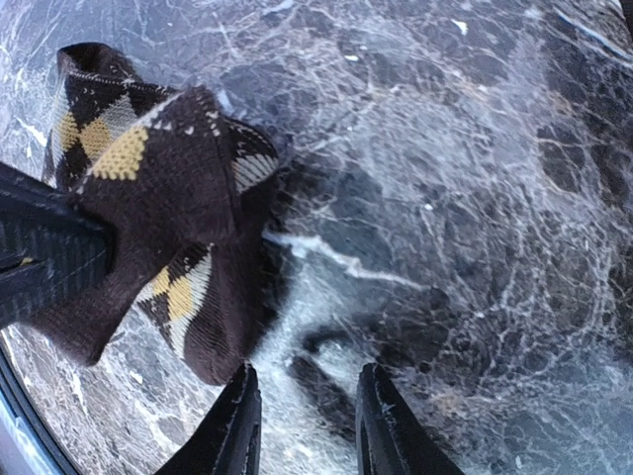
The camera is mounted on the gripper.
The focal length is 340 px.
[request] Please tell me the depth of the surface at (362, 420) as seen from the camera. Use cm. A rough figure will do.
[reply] 8 cm
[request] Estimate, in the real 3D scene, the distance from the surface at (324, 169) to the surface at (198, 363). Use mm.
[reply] 76 mm
